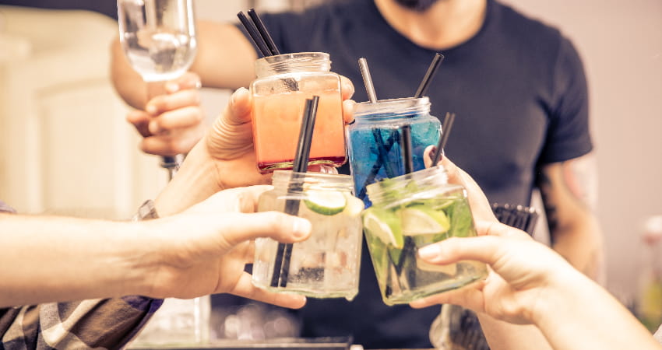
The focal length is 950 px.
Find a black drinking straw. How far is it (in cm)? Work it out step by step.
Position in the image: (294, 203)
Edges: (277, 285), (315, 96)
Size in the image = sqrt((315 - 277)**2 + (285 - 96)**2) = 193 px
Physical size ~ 14.6 cm
Depth = focal length * physical size / size in the image = 950 * 14.6 / 193 = 71.9 cm
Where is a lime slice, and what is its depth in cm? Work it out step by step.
Position in the image: (423, 221)
Edges: (402, 219), (449, 223)
Size in the image = sqrt((449 - 402)**2 + (223 - 219)**2) = 47 px
Physical size ~ 3.4 cm
Depth = focal length * physical size / size in the image = 950 * 3.4 / 47 = 68.7 cm
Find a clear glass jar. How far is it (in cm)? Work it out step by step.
Position in the image: (413, 230)
Edges: (417, 171), (417, 299)
Size in the image = 299 - 171 = 128 px
Physical size ~ 9.3 cm
Depth = focal length * physical size / size in the image = 950 * 9.3 / 128 = 69.0 cm
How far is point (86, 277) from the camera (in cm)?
69.8
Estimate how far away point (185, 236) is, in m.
0.683
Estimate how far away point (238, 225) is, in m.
0.671
